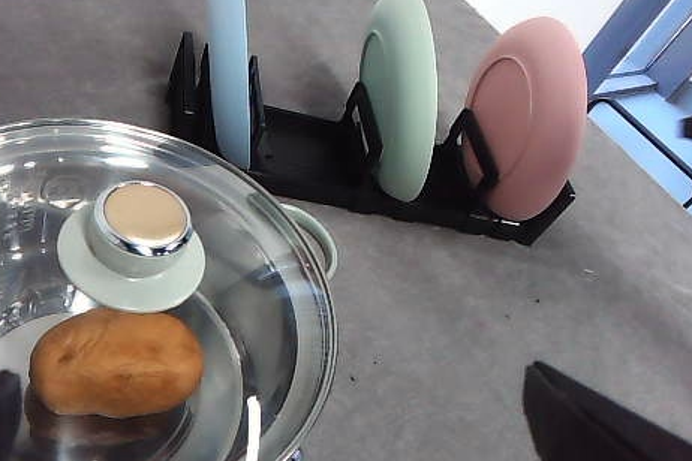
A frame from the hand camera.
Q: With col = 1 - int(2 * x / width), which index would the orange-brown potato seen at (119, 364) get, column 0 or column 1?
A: Column 1
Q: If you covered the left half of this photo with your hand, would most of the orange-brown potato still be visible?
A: No
